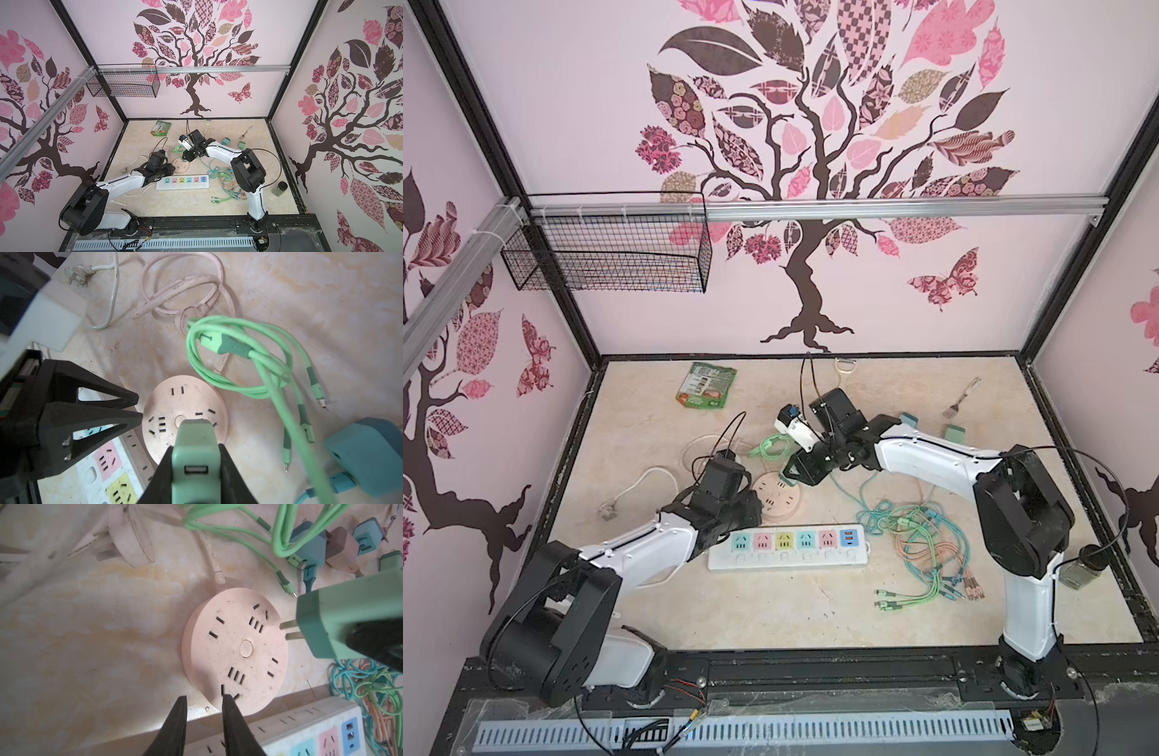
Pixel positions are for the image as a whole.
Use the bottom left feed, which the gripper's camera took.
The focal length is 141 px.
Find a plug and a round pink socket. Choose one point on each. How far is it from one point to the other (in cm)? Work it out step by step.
Plug: pixel (340, 626), depth ≈ 7.6 cm
Round pink socket: pixel (235, 657), depth ≈ 11.6 cm
Offset in the image plane ≈ 5.3 cm
Depth offset = 11.6 - 7.6 = 4.0 cm
Distance = √(offset in the image plane² + depth offset²) = √(5.3² + 4.0²) = 6.6 cm
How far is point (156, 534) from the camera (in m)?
0.128
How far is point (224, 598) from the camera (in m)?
0.117
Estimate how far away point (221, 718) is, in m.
0.137
